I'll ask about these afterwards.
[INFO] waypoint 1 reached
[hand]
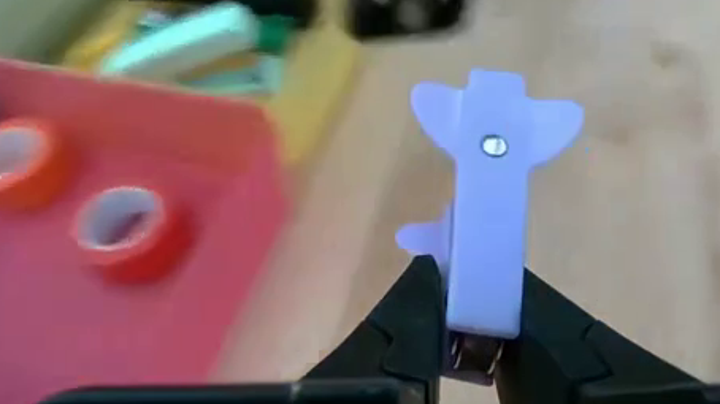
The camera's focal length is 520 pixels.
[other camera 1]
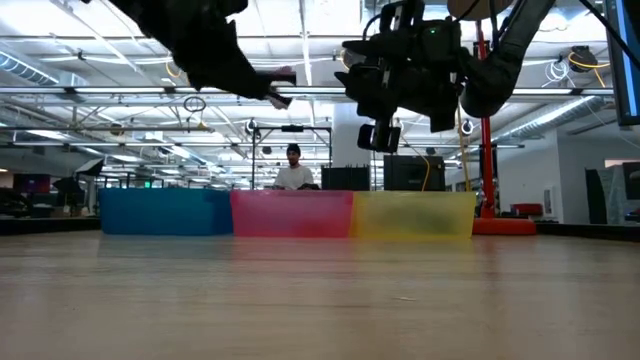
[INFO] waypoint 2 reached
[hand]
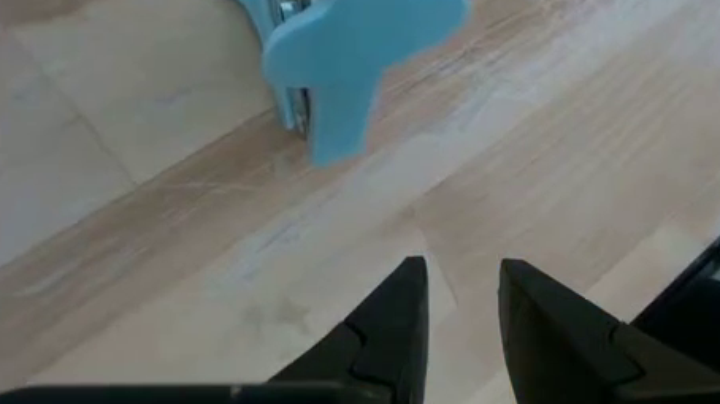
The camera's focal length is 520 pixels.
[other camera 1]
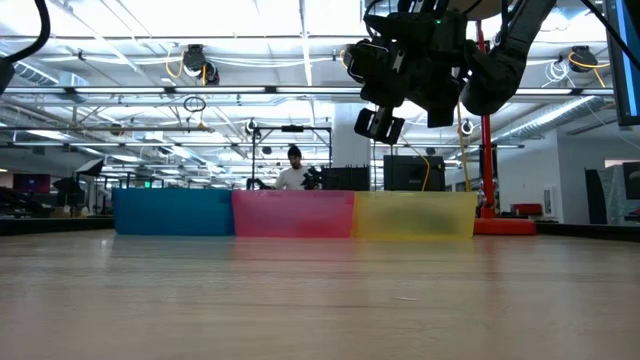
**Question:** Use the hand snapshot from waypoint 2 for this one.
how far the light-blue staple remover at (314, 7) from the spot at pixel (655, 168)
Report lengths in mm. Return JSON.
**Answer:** {"answer_mm": 182}

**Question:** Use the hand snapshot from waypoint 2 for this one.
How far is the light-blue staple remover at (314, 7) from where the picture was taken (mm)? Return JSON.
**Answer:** {"answer_mm": 82}

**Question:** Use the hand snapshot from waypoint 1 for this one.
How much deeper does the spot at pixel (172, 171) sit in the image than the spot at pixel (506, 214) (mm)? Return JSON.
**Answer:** {"answer_mm": 272}

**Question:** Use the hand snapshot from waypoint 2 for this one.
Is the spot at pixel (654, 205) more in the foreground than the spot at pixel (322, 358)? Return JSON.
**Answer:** {"answer": false}

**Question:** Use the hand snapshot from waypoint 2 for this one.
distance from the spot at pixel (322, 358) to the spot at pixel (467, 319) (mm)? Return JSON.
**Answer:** {"answer_mm": 128}

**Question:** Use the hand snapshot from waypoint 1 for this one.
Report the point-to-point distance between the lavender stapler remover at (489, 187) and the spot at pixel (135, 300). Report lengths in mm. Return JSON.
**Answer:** {"answer_mm": 273}

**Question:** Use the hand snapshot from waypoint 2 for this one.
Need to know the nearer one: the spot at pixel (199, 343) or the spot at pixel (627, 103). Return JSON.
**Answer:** {"answer": "spot at pixel (199, 343)"}

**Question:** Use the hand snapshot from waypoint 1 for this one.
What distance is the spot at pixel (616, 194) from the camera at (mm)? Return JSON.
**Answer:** {"answer_mm": 288}

